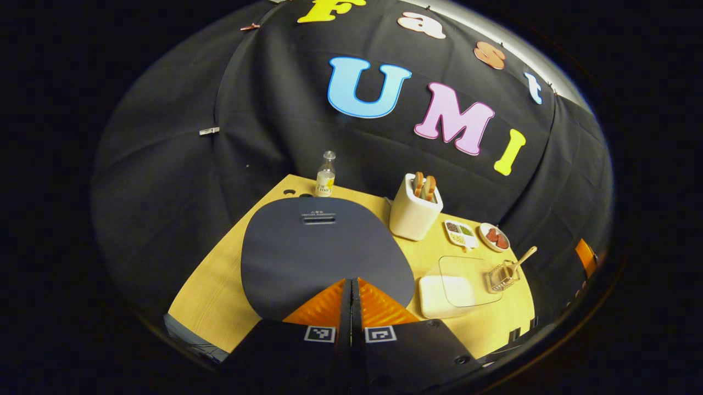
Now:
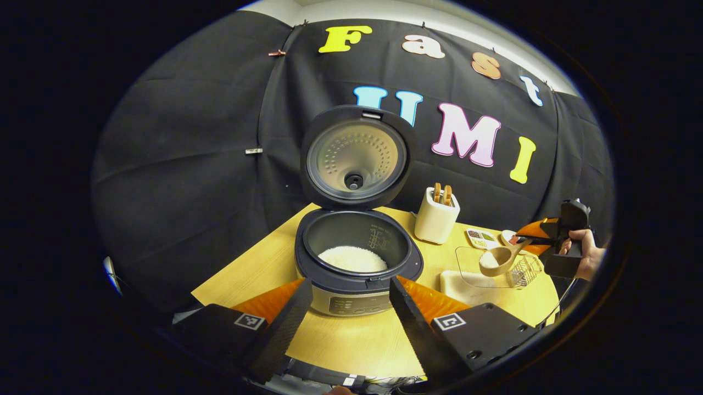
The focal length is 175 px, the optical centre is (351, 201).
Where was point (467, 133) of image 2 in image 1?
[456, 117]
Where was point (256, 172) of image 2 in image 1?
[212, 154]
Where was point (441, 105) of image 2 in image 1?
[432, 85]
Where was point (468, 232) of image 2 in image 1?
[446, 224]
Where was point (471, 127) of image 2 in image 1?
[462, 112]
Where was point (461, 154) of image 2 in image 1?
[446, 139]
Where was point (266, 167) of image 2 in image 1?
[223, 147]
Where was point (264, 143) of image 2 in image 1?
[222, 121]
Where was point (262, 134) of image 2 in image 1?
[219, 111]
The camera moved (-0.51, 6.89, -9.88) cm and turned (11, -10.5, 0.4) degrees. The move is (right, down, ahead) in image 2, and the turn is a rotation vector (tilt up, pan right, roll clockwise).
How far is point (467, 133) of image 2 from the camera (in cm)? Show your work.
Same point in image 1: (456, 117)
Lens distortion: too large to triangulate
Estimated depth ≈ 65.2 cm
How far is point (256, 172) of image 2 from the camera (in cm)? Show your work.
Same point in image 1: (212, 154)
Lens distortion: too large to triangulate
Estimated depth ≈ 87.4 cm
